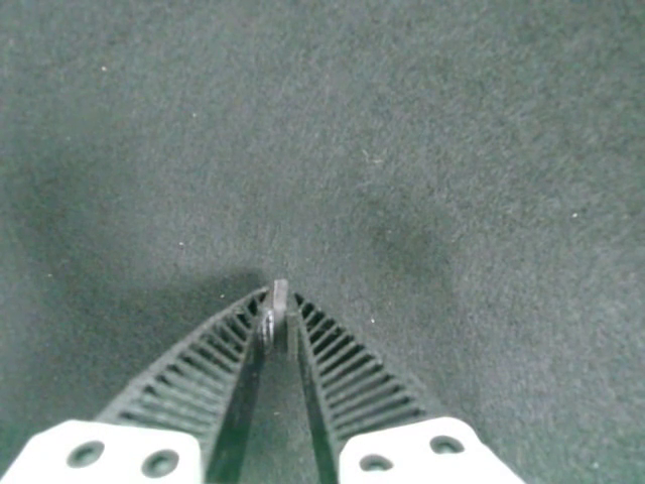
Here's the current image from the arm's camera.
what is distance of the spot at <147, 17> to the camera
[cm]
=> That's 14.8 cm.
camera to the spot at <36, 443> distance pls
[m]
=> It's roughly 0.072 m from the lens.
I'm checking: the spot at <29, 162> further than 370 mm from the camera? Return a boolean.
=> False
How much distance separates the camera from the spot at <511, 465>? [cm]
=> Somewhere near 12.3 cm.
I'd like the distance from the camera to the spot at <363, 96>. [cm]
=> I'd estimate 13.5 cm.
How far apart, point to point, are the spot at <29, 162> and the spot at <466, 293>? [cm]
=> 14.6 cm
